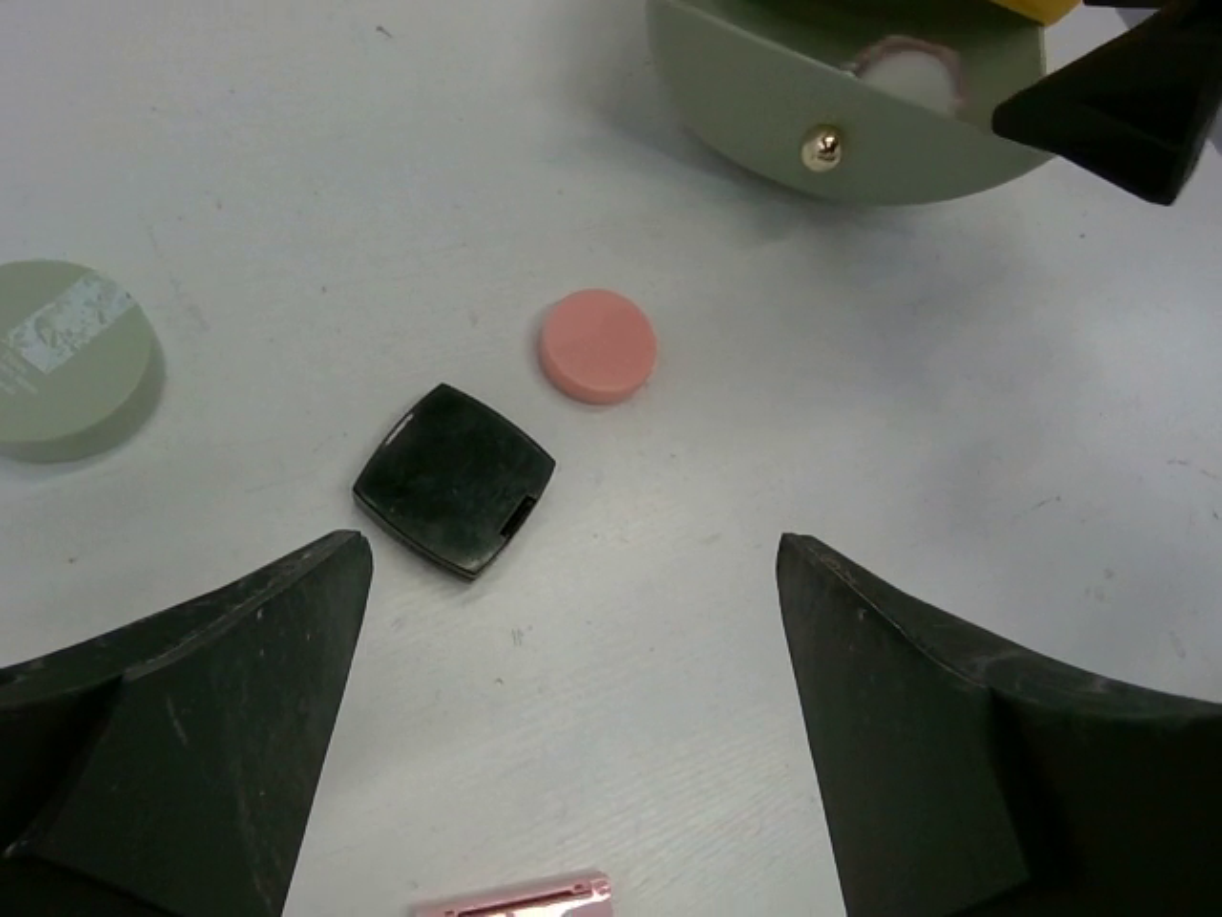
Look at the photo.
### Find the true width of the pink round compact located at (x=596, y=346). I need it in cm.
I'd estimate 5.9 cm.

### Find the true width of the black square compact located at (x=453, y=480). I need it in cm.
I'd estimate 6.6 cm.

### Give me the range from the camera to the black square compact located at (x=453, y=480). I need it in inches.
About 12.2 in.

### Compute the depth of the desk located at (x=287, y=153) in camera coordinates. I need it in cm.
I'd estimate 36.2 cm.

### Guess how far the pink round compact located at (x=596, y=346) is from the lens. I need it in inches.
Estimated at 13.9 in.

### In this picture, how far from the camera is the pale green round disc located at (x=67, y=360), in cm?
Roughly 27.8 cm.

